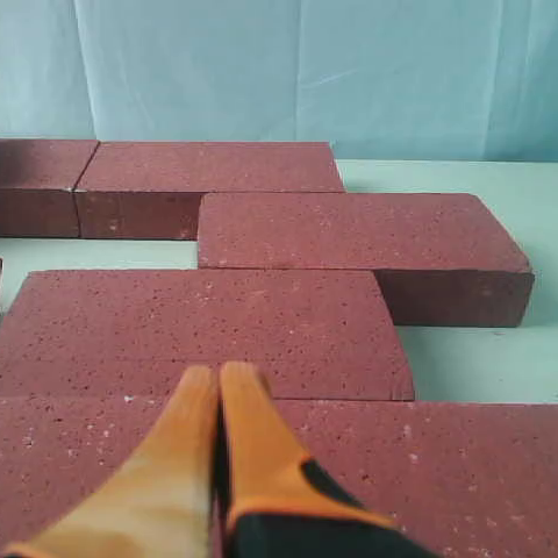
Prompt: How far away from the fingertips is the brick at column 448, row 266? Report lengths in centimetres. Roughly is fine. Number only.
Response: 32

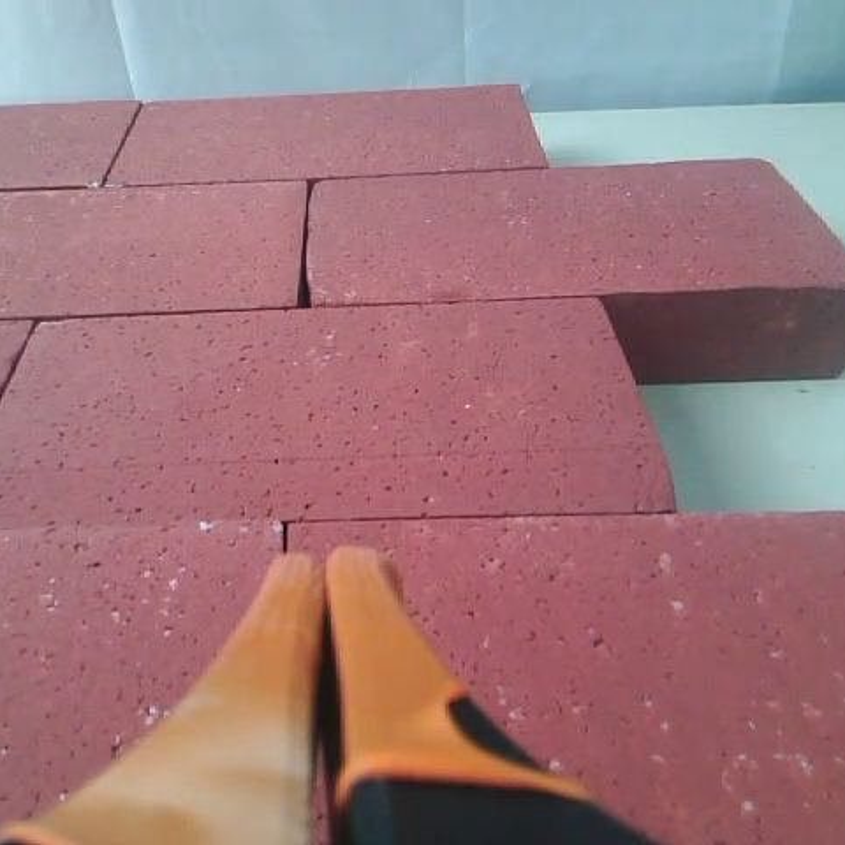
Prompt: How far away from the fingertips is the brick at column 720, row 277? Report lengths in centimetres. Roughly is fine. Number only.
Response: 30

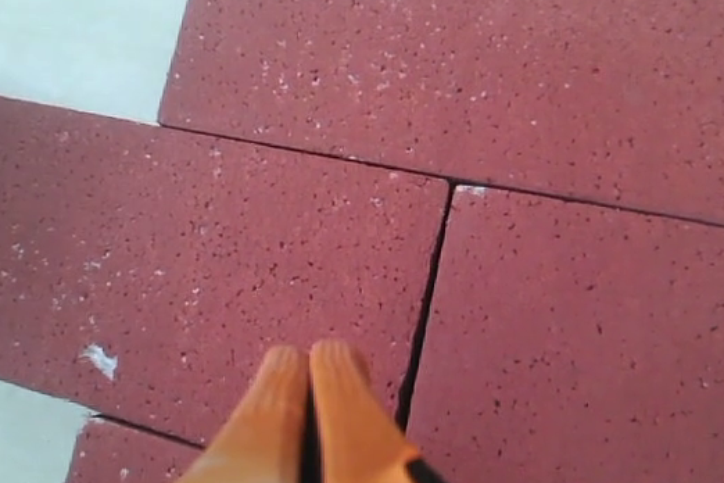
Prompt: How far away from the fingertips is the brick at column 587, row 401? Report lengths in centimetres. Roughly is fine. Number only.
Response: 15

